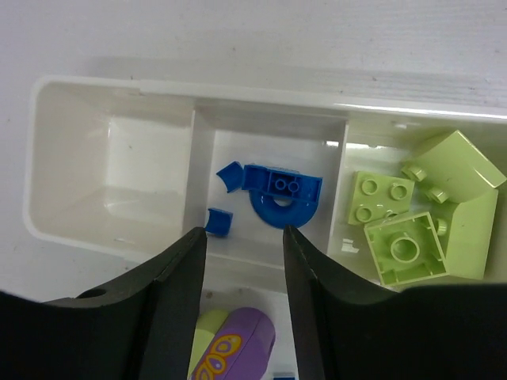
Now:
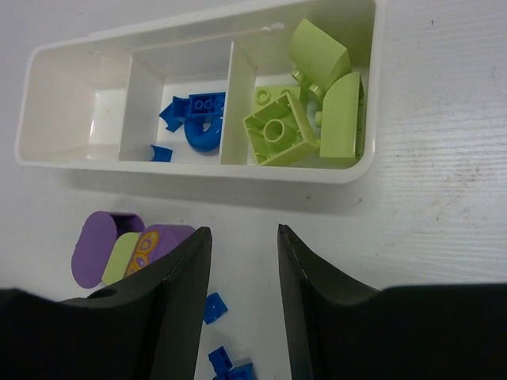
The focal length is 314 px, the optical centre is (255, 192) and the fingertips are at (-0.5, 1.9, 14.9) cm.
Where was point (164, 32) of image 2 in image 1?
[262, 105]
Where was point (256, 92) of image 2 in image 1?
[362, 180]
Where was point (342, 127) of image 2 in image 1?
[473, 247]
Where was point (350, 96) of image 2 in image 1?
[486, 217]
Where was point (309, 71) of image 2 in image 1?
[444, 183]
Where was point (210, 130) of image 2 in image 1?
[291, 211]
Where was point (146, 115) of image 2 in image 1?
[201, 174]
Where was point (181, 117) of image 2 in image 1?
[253, 188]
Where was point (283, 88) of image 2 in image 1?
[392, 179]
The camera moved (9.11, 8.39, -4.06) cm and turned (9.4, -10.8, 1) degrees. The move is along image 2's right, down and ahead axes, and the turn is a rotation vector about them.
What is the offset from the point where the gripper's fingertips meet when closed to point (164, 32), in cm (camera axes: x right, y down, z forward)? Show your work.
Same point in image 1: (262, 105)
Lens distortion: small
Without the rotation = (262, 105) rotated by (-9.4, 10.8, -1) degrees = (320, 157)
Shift in x = 320 - 164 = 156 px
Pixels from centre = 320 - 255 = 65 px
Depth = (focal length × move right - pixels from centre × move ahead) / shift = (314 × 9.11 - 65 × (-4.06)) / 156 = (2860.54 - (-263.9)) / 156 = 3124.44 / 156 = 20.0 cm
Right of the camera = (x - centre x) × depth / focal length = (164 - 255) × 20.0 / 314 = -5.8 cm
Down from the camera = (y - centre y) × depth / focal length = (32 - 192) × 20.0 / 314 = -10.2 cm
Offset = (right, down, depth) - fingertips = (-5.8, -10.2, 20.0) - (-0.5, 1.9, 14.9) = (-5.3, -12.1, 5.1) cm
Is that point where the fingertips would close? no
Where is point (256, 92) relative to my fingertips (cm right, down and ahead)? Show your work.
Same point in image 1: (362, 180)
Lens distortion: small
Without the rotation = (362, 180) rotated by (-9.4, 10.8, -1) degrees = (435, 231)
Shift in x = 435 - 256 = 179 px
Pixels from centre = 435 - 255 = 180 px
Depth = (focal length × move right - pixels from centre × move ahead) / shift = (314 × 9.11 - 180 × (-4.06)) / 179 = (2860.54 - (-730.8)) / 179 = 3591.34 / 179 = 20.1 cm
Right of the camera = (x - centre x) × depth / focal length = (256 - 255) × 20.1 / 314 = 0.1 cm
Down from the camera = (y - centre y) × depth / focal length = (92 - 192) × 20.1 / 314 = -6.4 cm
Offset = (right, down, depth) - fingertips = (0.1, -6.4, 20.1) - (-0.5, 1.9, 14.9) = (0.6, -8.3, 5.2) cm
Is that point where the fingertips would close? no
